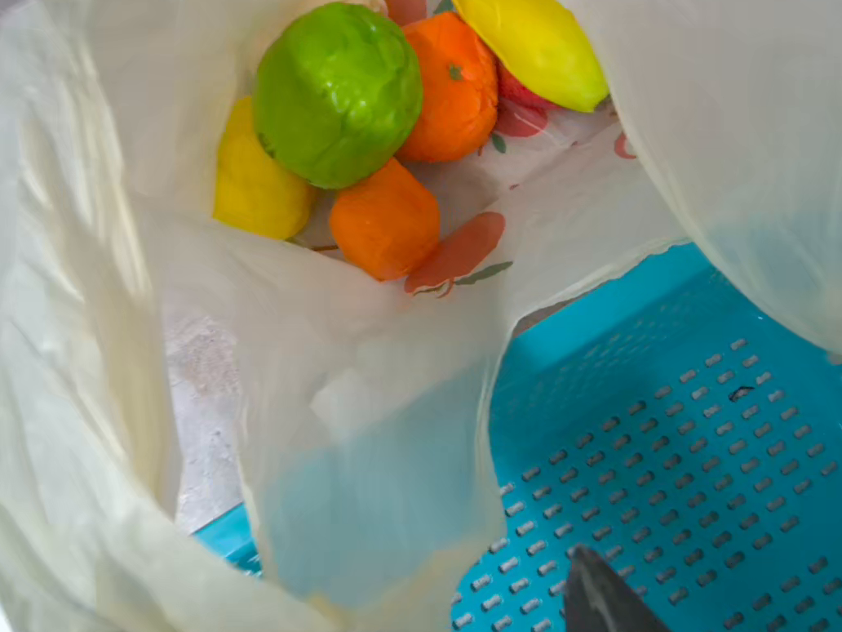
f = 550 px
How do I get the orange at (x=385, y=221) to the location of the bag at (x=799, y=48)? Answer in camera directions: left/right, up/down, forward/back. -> 10.4 centimetres right, 3.6 centimetres up, 11.8 centimetres back.
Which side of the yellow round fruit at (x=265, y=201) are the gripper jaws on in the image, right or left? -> Right.
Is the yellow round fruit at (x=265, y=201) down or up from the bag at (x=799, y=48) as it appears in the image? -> Down.
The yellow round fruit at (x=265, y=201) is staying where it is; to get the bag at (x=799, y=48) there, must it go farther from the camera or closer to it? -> Farther.
